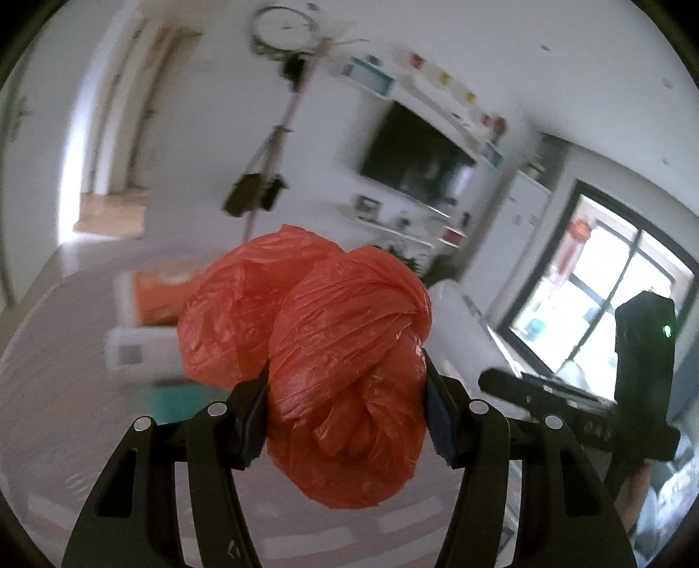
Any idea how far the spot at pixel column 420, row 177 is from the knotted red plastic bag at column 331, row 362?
About 2.19 m
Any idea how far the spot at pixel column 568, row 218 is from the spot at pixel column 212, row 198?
About 3.49 m
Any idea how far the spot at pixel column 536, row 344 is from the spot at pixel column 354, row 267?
About 3.74 m
